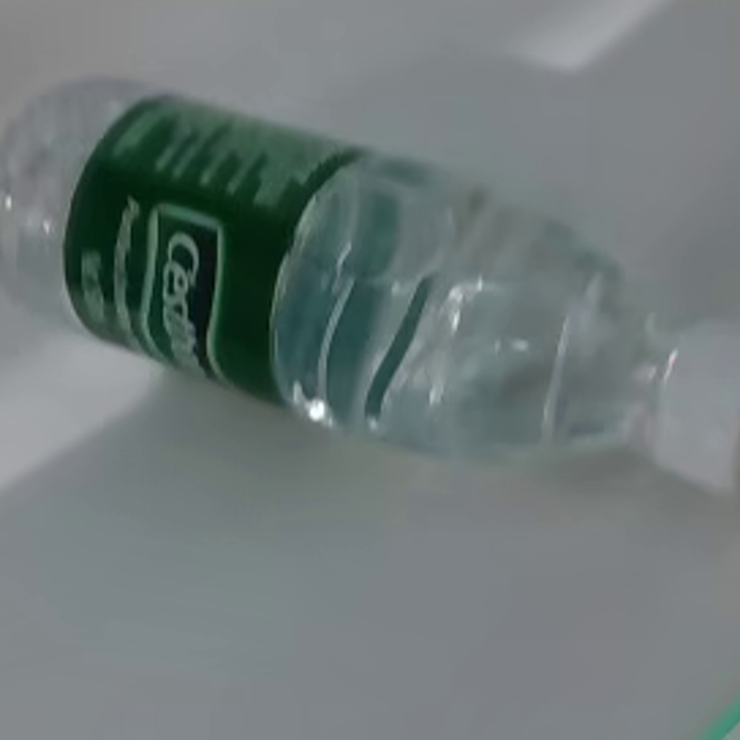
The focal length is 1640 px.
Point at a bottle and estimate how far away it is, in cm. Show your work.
Pixel: (333, 281)
Edge pixels: (345, 428), (419, 164)
Apparent size = √((419 − 345)² + (428 − 164)²) = 274 px
True size ≈ 5.6 cm
Depth = focal length × true size / apparent size = 1640 × 5.6 / 274 = 33.5 cm
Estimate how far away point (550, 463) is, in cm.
35.4
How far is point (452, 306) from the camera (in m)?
0.315
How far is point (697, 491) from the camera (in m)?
0.343
